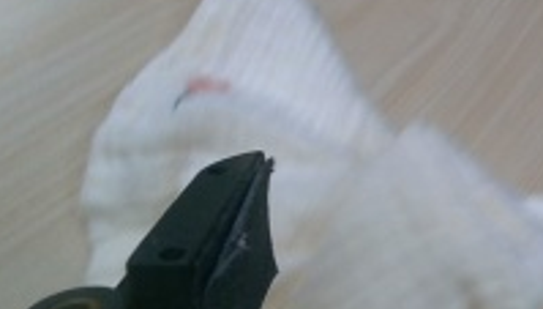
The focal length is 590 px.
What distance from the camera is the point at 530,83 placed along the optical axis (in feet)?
0.771

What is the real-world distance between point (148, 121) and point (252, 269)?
123 millimetres

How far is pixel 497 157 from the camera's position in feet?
0.692

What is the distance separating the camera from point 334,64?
0.228 metres

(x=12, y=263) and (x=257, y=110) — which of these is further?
(x=257, y=110)

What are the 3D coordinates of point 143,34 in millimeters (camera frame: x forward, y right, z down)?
(225, -45, -43)

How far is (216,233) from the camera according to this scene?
0.078 metres

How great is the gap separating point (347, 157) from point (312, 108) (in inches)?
0.93

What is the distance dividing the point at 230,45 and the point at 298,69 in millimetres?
27

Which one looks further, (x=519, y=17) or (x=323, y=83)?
(x=519, y=17)

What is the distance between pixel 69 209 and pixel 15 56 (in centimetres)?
6.2

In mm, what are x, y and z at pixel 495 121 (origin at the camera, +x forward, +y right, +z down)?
(221, 87, -13)

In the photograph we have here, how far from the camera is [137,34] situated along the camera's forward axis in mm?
225

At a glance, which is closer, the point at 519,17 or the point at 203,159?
the point at 203,159

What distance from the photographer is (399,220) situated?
0.190 meters

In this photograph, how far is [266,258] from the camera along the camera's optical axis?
9.6 centimetres

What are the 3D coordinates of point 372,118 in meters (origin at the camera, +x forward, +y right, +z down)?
(0.214, 0.037, -0.013)

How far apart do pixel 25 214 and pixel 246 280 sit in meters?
0.115

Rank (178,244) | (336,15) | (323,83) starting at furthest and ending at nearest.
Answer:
(336,15)
(323,83)
(178,244)

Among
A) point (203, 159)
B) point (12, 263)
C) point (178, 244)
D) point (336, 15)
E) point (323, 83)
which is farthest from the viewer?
point (336, 15)

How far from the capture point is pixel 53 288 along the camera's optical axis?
170 millimetres

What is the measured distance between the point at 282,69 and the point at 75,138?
7.4 cm

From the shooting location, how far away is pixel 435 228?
18.7cm
